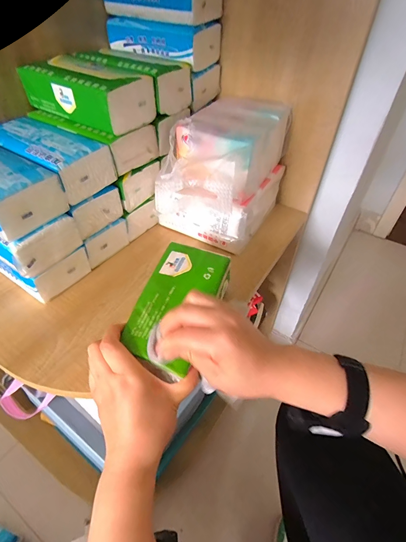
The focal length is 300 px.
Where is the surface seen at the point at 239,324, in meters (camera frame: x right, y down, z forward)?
(0.034, 0.051, 0.284)

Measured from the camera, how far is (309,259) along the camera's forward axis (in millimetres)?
705

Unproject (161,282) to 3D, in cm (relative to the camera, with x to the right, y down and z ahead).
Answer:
(-5.2, 1.4, 37.6)

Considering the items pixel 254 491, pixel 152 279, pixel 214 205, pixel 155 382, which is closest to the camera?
pixel 155 382

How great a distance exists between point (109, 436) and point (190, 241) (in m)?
0.328

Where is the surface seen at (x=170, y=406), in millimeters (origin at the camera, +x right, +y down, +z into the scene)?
(-32, 136, 303)

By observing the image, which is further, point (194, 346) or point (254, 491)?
point (254, 491)

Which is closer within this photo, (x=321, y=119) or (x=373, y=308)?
(x=321, y=119)

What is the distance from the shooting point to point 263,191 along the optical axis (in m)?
0.510

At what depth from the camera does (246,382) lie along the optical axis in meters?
0.276

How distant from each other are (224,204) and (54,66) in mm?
303

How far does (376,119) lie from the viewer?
47.9 cm

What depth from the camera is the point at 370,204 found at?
4.221 feet

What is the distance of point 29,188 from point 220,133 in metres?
0.263

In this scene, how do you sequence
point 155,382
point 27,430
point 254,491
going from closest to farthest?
point 155,382, point 27,430, point 254,491

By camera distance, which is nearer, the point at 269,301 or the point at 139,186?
the point at 139,186

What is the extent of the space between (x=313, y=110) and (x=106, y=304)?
0.449m

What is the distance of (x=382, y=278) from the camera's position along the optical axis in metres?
1.387

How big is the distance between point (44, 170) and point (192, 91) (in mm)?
288

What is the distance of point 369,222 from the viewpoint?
135.4cm

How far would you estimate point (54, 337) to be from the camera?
0.382 metres

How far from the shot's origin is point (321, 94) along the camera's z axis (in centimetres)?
47.8

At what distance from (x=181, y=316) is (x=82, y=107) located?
0.315 m
